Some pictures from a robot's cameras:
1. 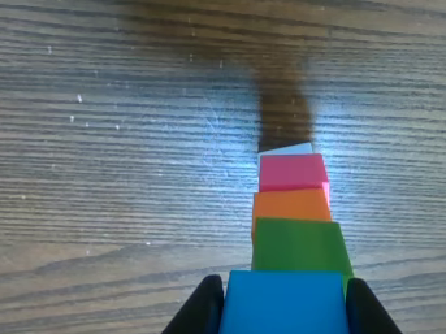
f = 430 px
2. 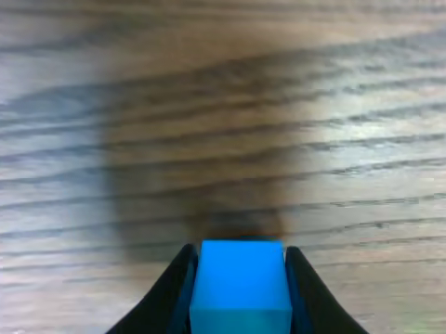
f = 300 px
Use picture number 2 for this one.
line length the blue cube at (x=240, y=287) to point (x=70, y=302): 71 millimetres.
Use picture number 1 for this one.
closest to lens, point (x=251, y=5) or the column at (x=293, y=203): The column at (x=293, y=203).
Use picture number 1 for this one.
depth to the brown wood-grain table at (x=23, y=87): 203 millimetres.
